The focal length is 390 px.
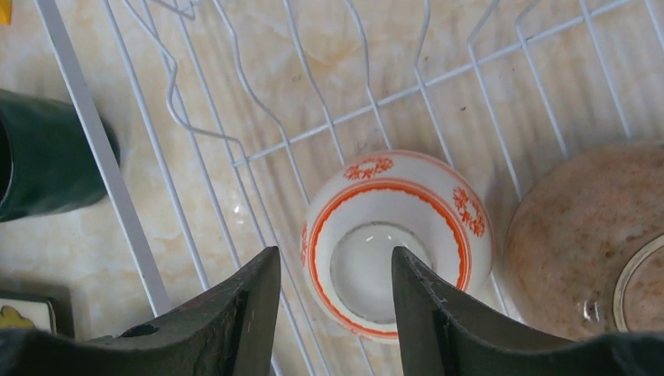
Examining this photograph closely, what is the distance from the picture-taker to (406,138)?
10.07 inches

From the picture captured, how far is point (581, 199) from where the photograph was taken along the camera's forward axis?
0.557ft

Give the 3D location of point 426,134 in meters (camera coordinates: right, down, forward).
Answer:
(0.061, -0.034, 0.252)

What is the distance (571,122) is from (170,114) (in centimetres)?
26.0

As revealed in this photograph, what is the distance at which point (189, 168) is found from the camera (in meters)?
0.30

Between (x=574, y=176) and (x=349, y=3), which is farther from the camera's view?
(x=349, y=3)

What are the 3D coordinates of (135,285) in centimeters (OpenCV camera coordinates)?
(-15.9, 7.9, 31.7)

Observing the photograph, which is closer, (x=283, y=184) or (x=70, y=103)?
(x=283, y=184)

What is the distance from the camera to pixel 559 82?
23.1 centimetres

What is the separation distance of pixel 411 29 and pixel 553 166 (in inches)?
4.87

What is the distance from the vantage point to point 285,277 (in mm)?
283

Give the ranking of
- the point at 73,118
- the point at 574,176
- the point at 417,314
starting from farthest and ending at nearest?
the point at 73,118
the point at 574,176
the point at 417,314

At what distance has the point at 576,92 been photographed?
0.750 ft

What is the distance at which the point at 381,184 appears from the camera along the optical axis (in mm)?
194

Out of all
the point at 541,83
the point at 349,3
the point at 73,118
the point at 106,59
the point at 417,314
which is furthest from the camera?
the point at 106,59

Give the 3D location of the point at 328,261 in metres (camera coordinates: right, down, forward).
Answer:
(-0.001, 0.036, 0.192)

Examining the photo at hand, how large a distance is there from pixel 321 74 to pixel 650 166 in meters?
0.19

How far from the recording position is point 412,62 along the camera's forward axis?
253mm

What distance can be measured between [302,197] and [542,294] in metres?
0.16

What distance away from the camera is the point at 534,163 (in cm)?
23.6

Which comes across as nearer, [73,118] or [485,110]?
[485,110]

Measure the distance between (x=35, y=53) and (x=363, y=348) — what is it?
351mm

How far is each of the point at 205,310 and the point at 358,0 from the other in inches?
9.23
